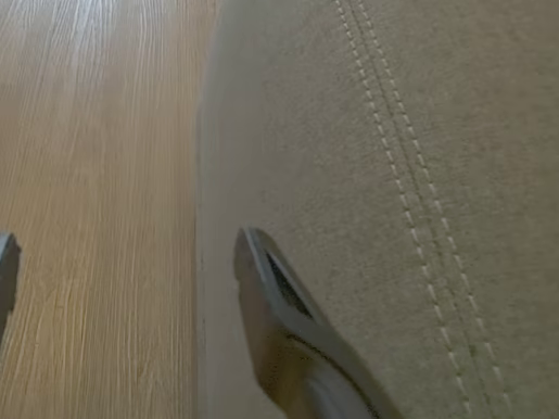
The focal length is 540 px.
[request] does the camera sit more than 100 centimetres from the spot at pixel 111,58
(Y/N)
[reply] N
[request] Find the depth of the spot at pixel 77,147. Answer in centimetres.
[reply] 57.0 centimetres
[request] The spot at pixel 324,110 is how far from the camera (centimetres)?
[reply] 23.6 centimetres
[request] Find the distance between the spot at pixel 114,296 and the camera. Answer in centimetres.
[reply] 48.6 centimetres
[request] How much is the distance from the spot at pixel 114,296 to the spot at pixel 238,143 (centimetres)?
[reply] 24.1 centimetres
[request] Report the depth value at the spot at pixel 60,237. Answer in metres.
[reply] 0.502 metres
